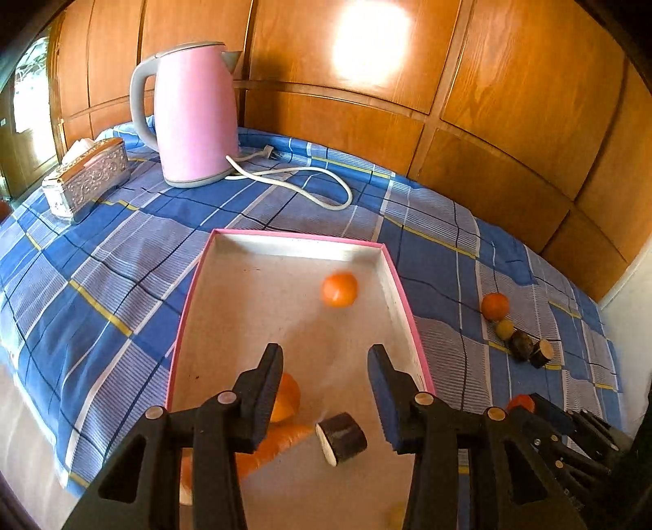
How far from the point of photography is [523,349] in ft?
0.75

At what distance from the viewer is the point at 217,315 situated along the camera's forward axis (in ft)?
0.67

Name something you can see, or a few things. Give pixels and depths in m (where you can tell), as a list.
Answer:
- white cord (332, 175)
- silver tissue box (88, 177)
- pink-rimmed tray (401, 294): 0.229 m
- carrot (281, 443): 0.135 m
- orange (340, 290): 0.220 m
- pink kettle (191, 115): 0.262 m

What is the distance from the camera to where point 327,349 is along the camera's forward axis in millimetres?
207

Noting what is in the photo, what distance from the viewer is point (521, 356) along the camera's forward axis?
9.02 inches

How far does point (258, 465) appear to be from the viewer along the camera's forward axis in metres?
0.12

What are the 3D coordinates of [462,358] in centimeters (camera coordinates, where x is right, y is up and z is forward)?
(14.3, -7.7, 22.2)

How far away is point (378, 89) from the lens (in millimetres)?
340

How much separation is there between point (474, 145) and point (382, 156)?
188 millimetres

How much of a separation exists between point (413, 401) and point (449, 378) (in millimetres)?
170

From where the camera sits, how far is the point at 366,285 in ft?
0.85

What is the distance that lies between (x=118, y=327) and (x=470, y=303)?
15.77 inches

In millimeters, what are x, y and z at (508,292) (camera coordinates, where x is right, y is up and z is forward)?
(293, -14, 318)

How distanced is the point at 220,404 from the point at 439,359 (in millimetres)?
215

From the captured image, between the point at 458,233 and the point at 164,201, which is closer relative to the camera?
the point at 164,201

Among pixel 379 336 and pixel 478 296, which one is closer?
pixel 379 336

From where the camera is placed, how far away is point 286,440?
137mm

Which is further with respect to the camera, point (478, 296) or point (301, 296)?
point (478, 296)
